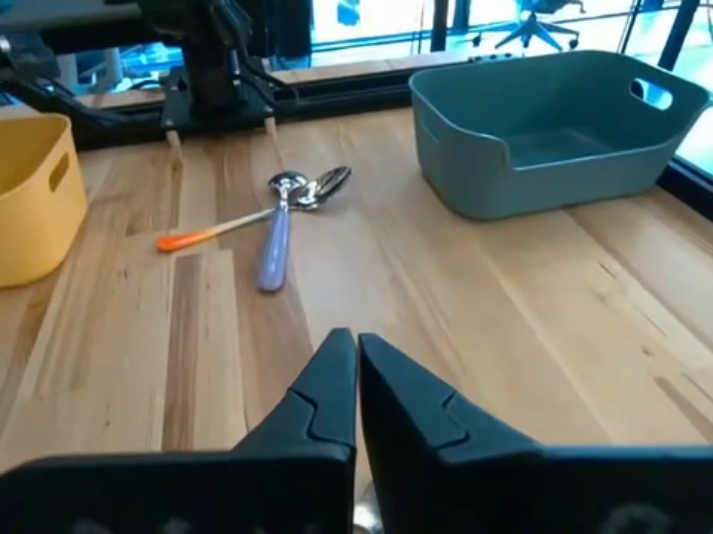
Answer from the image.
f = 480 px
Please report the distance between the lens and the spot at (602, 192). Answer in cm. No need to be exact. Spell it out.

thirty-nine centimetres

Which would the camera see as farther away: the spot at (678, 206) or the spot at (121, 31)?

the spot at (121, 31)

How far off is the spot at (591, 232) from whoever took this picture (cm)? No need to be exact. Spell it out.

thirty-eight centimetres

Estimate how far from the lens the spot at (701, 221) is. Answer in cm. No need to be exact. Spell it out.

thirty-nine centimetres

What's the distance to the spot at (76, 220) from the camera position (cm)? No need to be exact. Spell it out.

thirty-eight centimetres

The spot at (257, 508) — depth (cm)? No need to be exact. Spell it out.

three centimetres

